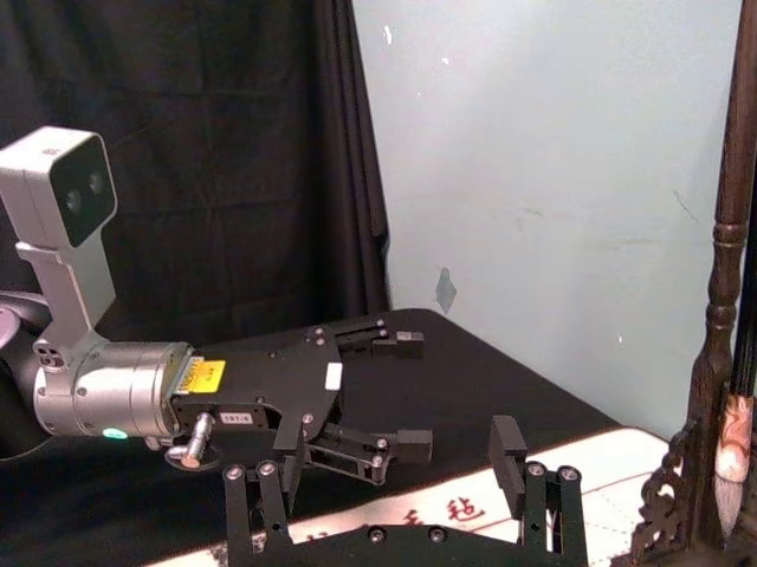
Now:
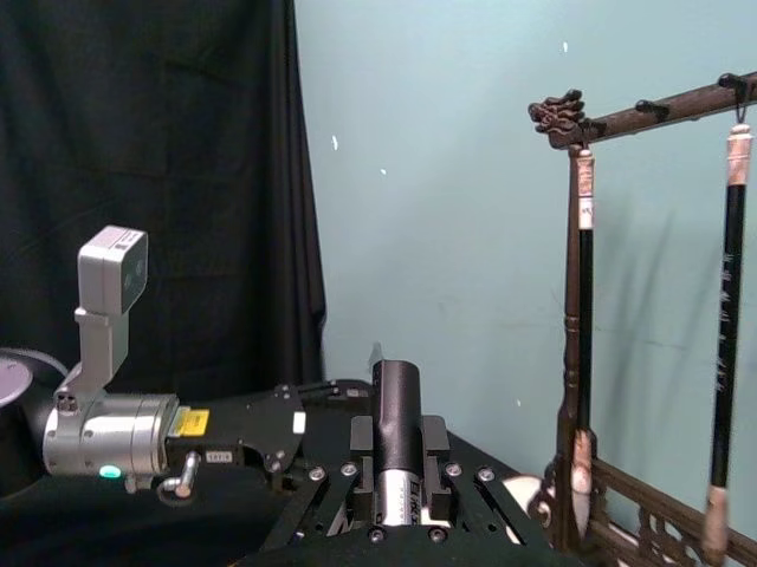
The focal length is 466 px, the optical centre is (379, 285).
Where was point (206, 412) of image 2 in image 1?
[221, 364]
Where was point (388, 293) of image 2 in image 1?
[456, 211]
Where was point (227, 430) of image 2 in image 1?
[245, 387]
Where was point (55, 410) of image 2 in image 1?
[41, 364]
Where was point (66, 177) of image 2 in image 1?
[98, 102]
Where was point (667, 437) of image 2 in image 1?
out of view
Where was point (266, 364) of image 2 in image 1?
[329, 294]
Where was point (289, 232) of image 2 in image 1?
[342, 147]
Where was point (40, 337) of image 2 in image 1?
hidden
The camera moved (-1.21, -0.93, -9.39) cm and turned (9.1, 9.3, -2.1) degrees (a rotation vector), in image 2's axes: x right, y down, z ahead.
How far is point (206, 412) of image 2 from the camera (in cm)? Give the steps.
In image 1: (221, 364)
Lens distortion: small
Corrected for the turn = (221, 364) rotated by (-9.1, -9.3, 2.1) degrees = (117, 444)
Shift in x = 117 - 206 = -89 px
Pixels from centre = 117 - 379 = -262 px
Depth = (focal length * move right - pixels from centre * move ahead) / shift = (466 * (-1.21) - (-262) * (-9.39)) / (-89) = (-563.86 - 2460.18) / (-89) = -3024.04 / (-89) = 34.0 cm
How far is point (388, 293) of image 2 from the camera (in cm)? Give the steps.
In image 1: (456, 211)
Lens distortion: small
Corrected for the turn = (456, 211) rotated by (-9.1, -9.3, 2.1) degrees = (380, 288)
Shift in x = 380 - 388 = -8 px, too small to triangulate
Depth ~ 73.6 cm
